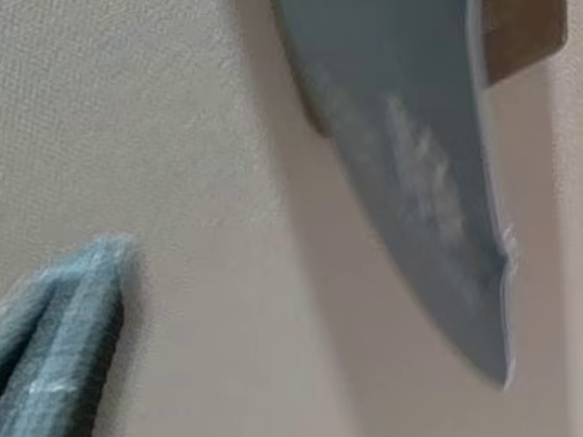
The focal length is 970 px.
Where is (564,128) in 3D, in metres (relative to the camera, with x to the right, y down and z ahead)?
(0.088, -0.029, 0.308)

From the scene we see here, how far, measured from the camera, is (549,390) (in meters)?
0.403

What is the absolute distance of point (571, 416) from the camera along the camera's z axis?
0.424 meters

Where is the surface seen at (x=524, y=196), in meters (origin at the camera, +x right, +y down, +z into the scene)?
(0.077, -0.007, 0.319)

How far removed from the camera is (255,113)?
25.2cm

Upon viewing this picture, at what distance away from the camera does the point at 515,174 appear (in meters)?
0.310

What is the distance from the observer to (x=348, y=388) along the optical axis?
0.337 m

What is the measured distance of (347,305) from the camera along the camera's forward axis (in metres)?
0.311

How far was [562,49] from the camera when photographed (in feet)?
0.939

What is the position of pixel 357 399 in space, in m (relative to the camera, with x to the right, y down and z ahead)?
(0.024, 0.065, 0.342)

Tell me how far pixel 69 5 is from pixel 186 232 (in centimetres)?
7.2

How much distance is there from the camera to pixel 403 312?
1.071 feet

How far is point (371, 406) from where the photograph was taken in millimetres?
348
